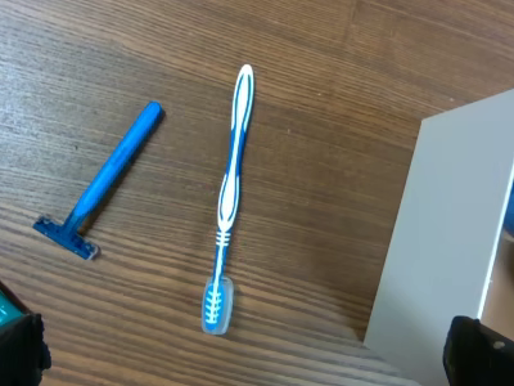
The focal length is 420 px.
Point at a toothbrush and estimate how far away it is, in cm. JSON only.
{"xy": [219, 291], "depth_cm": 27.4}
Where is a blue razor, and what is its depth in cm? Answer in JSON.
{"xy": [62, 233], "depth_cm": 26.4}
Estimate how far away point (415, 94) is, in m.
0.33
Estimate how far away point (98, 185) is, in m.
0.27
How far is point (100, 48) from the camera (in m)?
0.29
